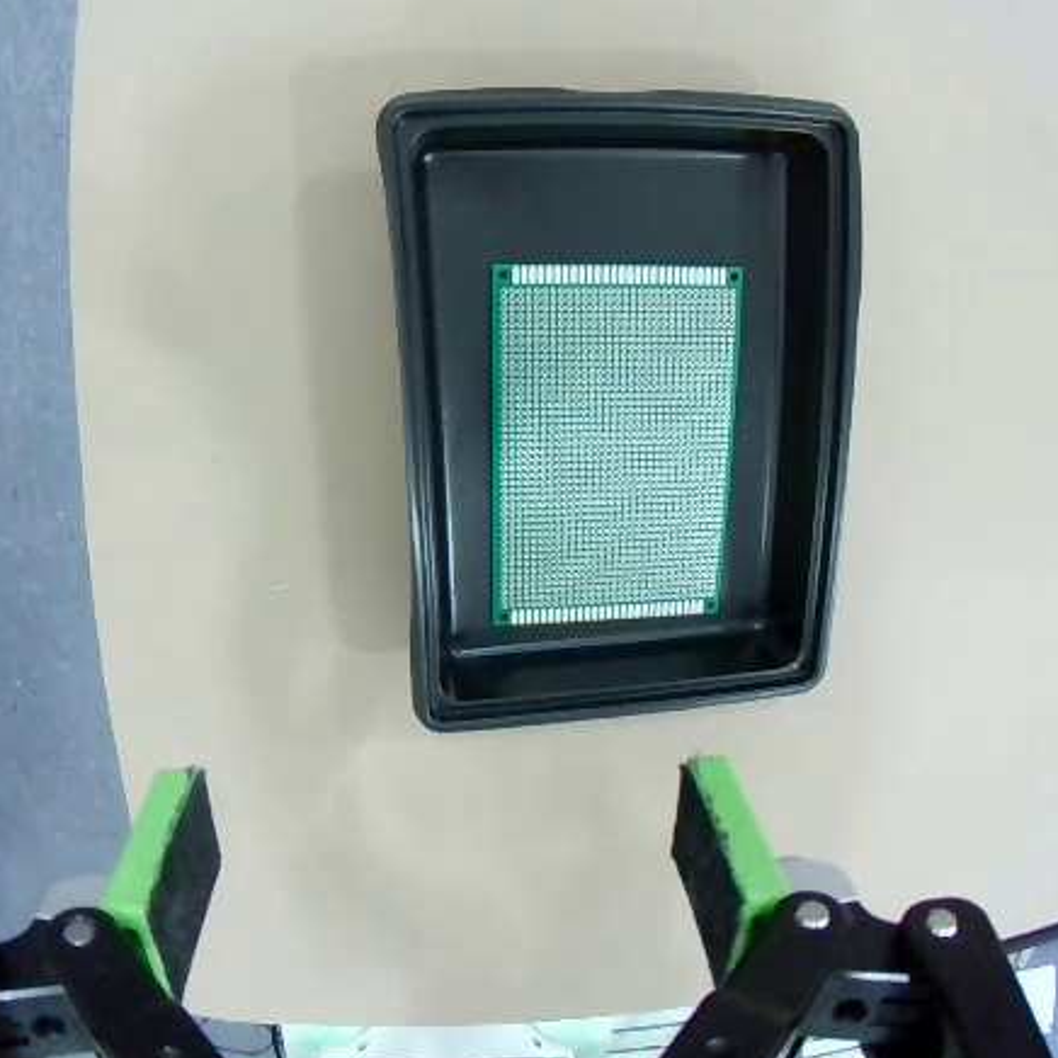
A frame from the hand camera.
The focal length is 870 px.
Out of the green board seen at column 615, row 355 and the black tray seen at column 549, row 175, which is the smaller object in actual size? the green board
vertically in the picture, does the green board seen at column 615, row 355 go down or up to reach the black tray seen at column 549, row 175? up
